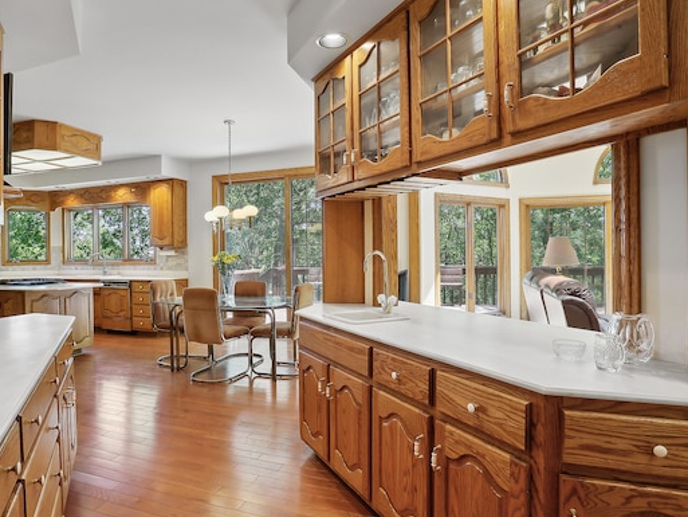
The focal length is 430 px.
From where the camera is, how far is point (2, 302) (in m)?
4.66

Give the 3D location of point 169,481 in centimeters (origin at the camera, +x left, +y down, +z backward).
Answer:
(96, 122, -231)

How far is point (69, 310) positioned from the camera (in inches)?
194

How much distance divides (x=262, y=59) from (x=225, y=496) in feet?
9.91

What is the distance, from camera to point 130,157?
644cm

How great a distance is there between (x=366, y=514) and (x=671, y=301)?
1552 mm

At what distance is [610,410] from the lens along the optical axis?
47.2 inches

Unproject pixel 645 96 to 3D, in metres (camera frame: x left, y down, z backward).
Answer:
(-0.81, -0.44, -1.24)

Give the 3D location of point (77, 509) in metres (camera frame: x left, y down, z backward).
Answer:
(1.30, 1.22, -2.02)

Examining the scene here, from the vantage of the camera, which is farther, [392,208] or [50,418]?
[392,208]

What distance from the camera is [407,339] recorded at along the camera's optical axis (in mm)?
1850

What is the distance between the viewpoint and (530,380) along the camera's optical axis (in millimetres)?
1279

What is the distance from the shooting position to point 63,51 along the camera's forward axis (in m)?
2.57

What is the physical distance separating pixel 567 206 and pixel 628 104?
5343mm

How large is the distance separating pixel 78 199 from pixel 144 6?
19.0 feet

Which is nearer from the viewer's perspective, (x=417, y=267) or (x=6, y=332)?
(x=6, y=332)

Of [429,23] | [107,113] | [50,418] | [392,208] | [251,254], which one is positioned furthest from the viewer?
[251,254]

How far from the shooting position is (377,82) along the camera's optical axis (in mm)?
2315

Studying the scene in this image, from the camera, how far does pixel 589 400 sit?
1.21 meters

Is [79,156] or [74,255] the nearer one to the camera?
[79,156]

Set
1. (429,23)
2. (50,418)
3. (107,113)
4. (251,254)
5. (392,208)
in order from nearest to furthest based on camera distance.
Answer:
(50,418) → (429,23) → (392,208) → (107,113) → (251,254)

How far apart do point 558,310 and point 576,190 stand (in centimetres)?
293

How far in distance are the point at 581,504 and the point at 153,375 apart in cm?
413
